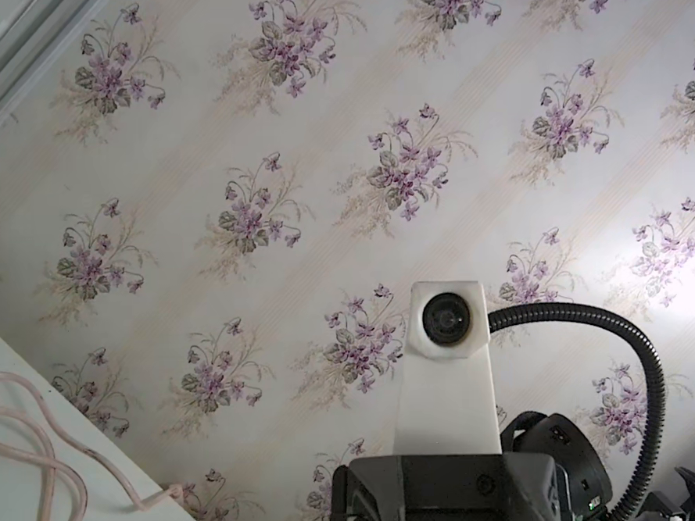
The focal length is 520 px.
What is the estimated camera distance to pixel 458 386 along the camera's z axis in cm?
22.4

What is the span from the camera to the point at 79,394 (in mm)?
738

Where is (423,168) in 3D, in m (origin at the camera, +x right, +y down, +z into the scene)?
(0.107, -0.115, 0.727)

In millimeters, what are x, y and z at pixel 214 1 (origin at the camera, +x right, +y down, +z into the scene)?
(-162, -302, 725)

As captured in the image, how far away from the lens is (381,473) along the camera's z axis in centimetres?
18.9

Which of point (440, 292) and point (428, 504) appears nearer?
point (428, 504)

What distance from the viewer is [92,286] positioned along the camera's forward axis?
29.11 inches

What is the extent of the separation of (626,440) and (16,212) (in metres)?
0.886

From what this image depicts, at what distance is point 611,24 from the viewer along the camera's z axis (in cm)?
71.3

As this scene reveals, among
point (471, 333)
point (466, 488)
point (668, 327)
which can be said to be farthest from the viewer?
point (668, 327)

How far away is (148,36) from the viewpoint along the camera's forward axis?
72.8cm

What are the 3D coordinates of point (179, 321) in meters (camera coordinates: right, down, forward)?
(-0.224, 0.081, 0.738)

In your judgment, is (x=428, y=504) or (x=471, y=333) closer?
(x=428, y=504)

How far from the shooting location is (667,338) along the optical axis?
0.712 metres

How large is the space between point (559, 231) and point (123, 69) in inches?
23.92

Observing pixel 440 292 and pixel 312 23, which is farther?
pixel 312 23

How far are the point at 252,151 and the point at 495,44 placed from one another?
1.149ft

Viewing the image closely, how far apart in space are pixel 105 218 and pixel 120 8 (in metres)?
0.245

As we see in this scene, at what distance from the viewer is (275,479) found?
0.735m

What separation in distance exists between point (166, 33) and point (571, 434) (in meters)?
0.670

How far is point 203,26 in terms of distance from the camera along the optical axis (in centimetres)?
72.6

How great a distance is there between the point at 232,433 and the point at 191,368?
0.102m

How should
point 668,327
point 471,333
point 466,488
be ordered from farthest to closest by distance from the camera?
point 668,327 → point 471,333 → point 466,488
